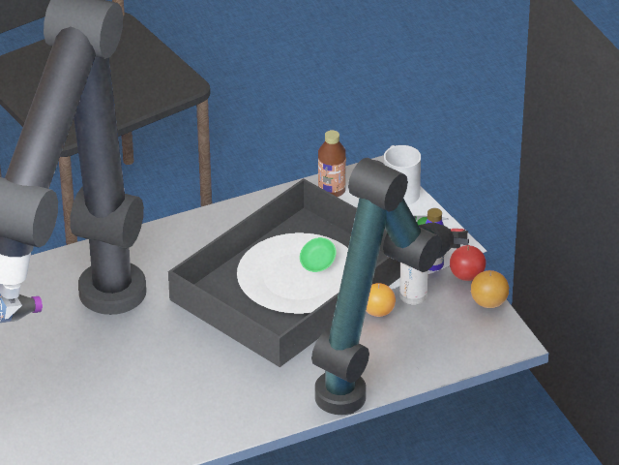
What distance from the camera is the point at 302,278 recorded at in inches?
196.86

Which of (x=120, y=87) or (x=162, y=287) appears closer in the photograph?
(x=162, y=287)

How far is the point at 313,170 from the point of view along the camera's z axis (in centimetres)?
639.8

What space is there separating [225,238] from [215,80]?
174.8 centimetres

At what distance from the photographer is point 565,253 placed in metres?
5.44

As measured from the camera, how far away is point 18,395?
4.75 m

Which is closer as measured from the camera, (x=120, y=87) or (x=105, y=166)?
(x=105, y=166)

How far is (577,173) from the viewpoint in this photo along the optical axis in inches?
207.43

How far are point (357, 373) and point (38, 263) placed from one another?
2.561 feet

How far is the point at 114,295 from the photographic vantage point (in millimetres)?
4921

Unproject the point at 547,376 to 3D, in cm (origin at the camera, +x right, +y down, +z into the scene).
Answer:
(55.0, 33.1, 571.4)

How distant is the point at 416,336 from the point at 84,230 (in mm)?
683

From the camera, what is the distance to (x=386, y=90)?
6.67 meters

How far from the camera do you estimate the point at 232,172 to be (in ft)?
20.97

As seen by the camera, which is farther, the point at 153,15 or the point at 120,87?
the point at 153,15

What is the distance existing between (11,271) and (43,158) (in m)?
0.21

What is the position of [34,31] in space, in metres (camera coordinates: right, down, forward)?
(-0.765, -0.558, 6.890)
